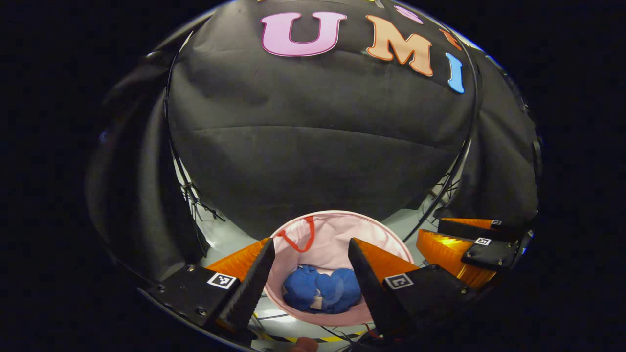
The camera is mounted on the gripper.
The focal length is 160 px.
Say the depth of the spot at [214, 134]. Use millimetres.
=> 423
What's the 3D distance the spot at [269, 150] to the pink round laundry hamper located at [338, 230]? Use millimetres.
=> 374
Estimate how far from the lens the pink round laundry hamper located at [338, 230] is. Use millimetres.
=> 477
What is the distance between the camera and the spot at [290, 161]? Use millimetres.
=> 539
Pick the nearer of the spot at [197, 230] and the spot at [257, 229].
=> spot at [197, 230]
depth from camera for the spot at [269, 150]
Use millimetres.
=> 501
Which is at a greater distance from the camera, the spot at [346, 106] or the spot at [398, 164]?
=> spot at [398, 164]
